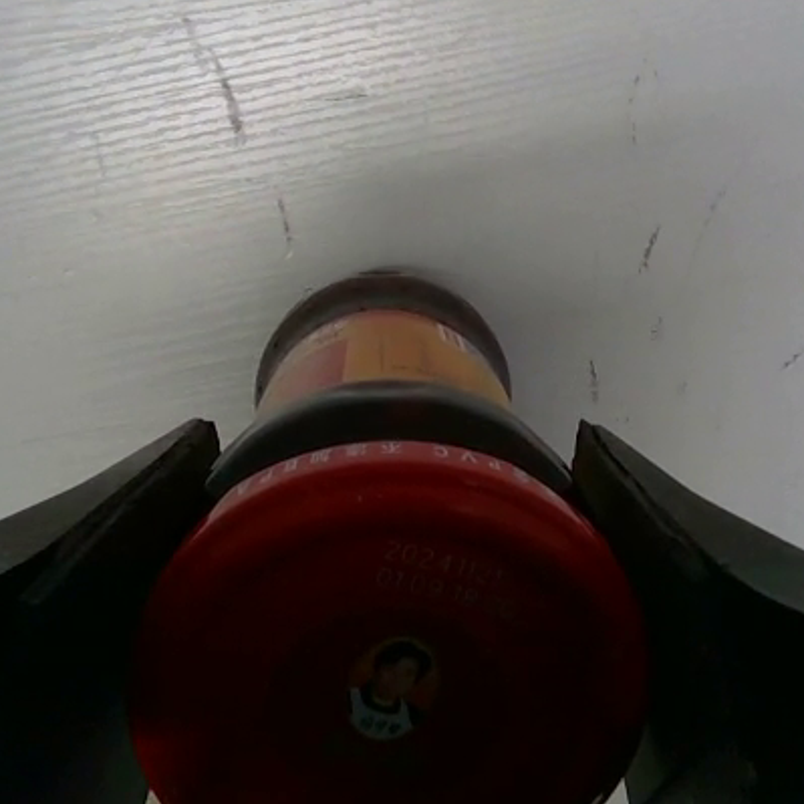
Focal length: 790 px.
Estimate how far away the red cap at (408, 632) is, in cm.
9.3
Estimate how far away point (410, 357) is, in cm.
14.8
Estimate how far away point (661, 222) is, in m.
0.23
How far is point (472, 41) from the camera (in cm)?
21.7
